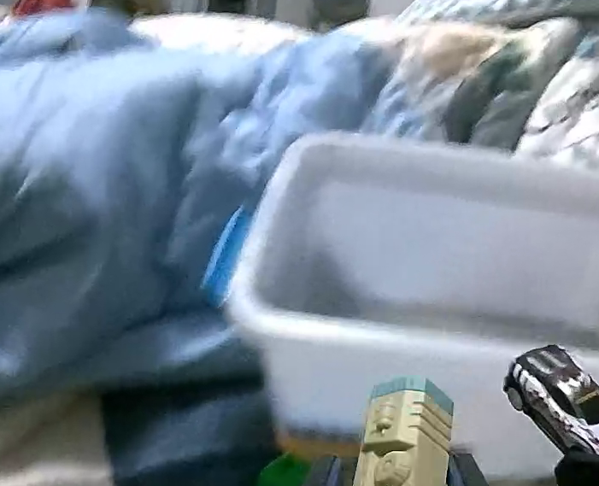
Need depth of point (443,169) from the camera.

41.5 cm, roughly.

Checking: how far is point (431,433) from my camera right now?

That's 14.0 cm.

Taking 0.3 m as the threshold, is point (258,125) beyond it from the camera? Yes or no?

Yes

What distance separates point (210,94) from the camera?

Somewhere near 43.0 cm.

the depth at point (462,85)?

Its depth is about 52.4 cm.

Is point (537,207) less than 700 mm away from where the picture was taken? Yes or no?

Yes

